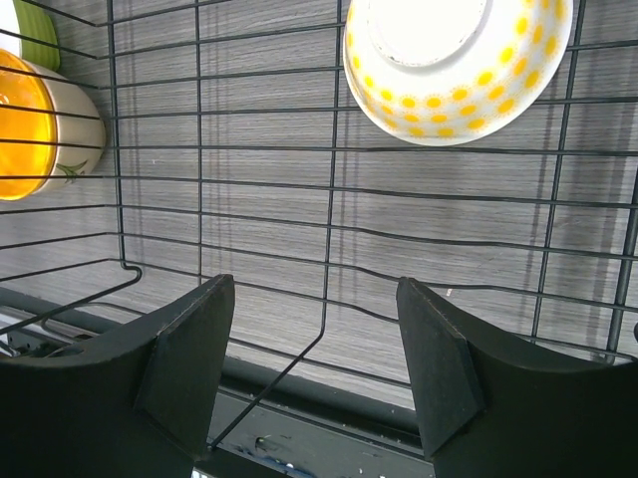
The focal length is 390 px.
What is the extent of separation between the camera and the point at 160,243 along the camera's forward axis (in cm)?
37.6

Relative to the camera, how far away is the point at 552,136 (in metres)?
0.224

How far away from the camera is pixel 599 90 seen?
0.211m

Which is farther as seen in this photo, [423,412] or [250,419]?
[250,419]

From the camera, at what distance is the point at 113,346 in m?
0.078

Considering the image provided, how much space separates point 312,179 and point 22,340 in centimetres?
47.2

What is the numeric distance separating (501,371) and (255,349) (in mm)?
304

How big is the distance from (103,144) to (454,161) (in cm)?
33.3

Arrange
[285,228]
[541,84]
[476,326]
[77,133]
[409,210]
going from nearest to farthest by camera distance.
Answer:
[476,326]
[541,84]
[409,210]
[285,228]
[77,133]

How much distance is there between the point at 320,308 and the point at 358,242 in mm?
64

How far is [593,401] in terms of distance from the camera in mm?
47

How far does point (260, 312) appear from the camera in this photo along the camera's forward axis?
1.103 ft

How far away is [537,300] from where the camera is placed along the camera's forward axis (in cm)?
23.9

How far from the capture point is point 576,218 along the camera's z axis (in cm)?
22.5

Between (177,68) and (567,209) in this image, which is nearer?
(567,209)

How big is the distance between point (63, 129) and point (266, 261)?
214 mm

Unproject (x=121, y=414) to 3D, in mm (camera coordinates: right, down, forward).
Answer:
(-34, 30, 66)

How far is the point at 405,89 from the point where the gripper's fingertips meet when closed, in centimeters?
11.2

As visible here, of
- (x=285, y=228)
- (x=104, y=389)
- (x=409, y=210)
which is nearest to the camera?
(x=104, y=389)

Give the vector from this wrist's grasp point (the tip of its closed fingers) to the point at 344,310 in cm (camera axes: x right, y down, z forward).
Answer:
(2.1, 3.7, 15.1)

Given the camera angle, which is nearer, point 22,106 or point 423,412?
point 423,412

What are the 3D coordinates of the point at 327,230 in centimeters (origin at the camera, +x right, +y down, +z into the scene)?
(0.5, -0.6, 28.4)

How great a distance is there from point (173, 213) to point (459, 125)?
10.38 inches

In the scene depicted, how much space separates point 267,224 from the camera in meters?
0.319

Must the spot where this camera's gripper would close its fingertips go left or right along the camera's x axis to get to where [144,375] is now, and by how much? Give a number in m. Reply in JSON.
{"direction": "left", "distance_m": 0.031}

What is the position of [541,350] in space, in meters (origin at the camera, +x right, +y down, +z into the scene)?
(0.046, 0.023, 0.080)

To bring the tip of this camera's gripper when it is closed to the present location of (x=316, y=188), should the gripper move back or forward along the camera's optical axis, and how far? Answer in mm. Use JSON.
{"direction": "forward", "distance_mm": 117}
